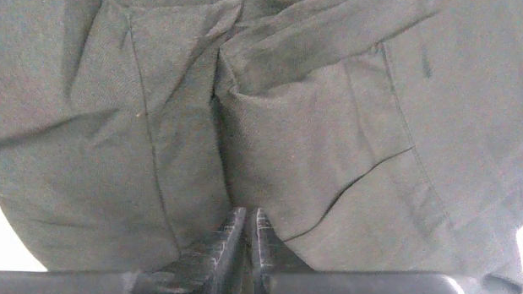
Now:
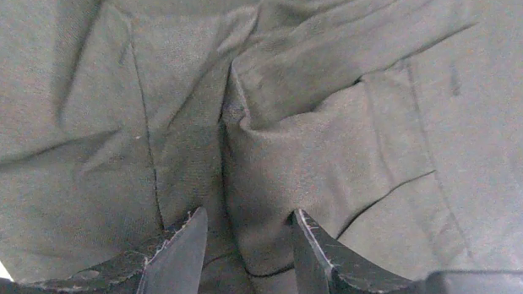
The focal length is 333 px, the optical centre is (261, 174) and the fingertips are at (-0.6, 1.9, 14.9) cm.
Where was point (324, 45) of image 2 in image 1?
[303, 31]
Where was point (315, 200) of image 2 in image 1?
[304, 174]
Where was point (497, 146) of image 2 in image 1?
[470, 124]
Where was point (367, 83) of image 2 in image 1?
[346, 64]
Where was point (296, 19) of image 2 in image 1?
[277, 8]
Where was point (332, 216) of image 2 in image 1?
[320, 190]
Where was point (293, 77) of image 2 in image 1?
[276, 61]
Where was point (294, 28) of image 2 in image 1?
[275, 15]
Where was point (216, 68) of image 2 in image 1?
[206, 53]
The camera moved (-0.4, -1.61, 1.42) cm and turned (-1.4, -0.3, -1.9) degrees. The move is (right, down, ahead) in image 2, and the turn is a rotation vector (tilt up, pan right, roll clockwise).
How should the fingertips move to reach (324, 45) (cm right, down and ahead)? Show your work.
In image 1: (303, 31)
Lens distortion: small
Without the rotation = (303, 31) rotated by (1.4, 0.3, 1.9) degrees = (310, 23)
Shift in y = 23 − 45 = -22 px
Pixels from centre = 23 − 174 = -151 px
Depth = (focal length × move down − pixels from centre × move ahead) / shift = (333 × (-1.61) − (-151) × 1.42) / (-22) = (-536.13 − (-214.42)) / (-22) = -321.71 / (-22) = 14.6 cm
Right of the camera = (x − centre x) × depth / focal length = (324 − 261) × 14.6 / 333 = 2.8 cm
Down from the camera = (y − centre y) × depth / focal length = (45 − 174) × 14.6 / 333 = -5.7 cm
From the fingertips = (right, down, depth) − fingertips = (2.8, -5.7, 14.6) − (-0.6, 1.9, 14.9) = (3.4, -7.6, -0.3) cm
Between the fingers? no
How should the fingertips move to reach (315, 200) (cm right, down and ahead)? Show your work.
In image 1: (304, 174)
Lens distortion: small
Without the rotation = (304, 174) rotated by (1.4, 0.3, 1.9) degrees = (306, 167)
Shift in y = 167 − 200 = -33 px
Pixels from centre = 167 − 174 = -7 px
Depth = (focal length × move down − pixels from centre × move ahead) / shift = (333 × (-1.61) − (-7) × 1.42) / (-33) = (-536.13 − (-9.94)) / (-33) = -526.19 / (-33) = 15.9 cm
Right of the camera = (x − centre x) × depth / focal length = (315 − 261) × 15.9 / 333 = 2.6 cm
Down from the camera = (y − centre y) × depth / focal length = (200 − 174) × 15.9 / 333 = 1.2 cm
From the fingertips = (right, down, depth) − fingertips = (2.6, 1.2, 15.9) − (-0.6, 1.9, 14.9) = (3.2, -0.7, 1.0) cm
Between the fingers? maybe
